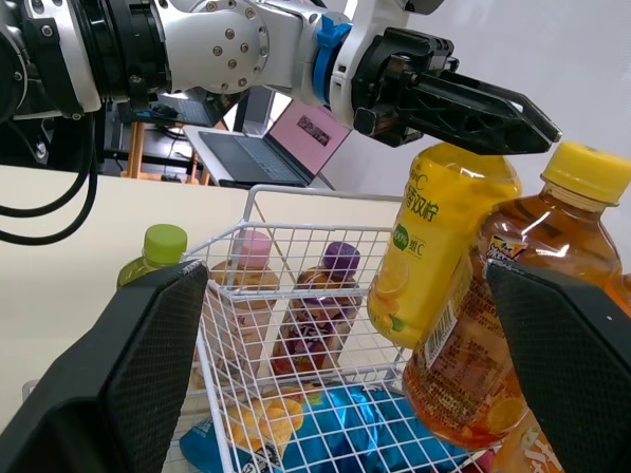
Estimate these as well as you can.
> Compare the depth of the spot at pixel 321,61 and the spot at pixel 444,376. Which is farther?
The spot at pixel 321,61
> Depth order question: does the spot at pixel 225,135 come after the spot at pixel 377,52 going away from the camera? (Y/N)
Y
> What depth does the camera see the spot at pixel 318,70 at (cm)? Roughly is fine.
27 centimeters
